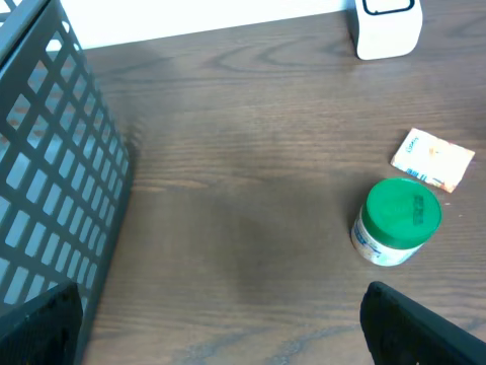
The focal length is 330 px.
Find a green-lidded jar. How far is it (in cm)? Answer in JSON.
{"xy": [397, 222], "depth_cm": 30.3}
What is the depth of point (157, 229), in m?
0.43
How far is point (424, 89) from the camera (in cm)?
47.3
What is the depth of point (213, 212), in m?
0.43
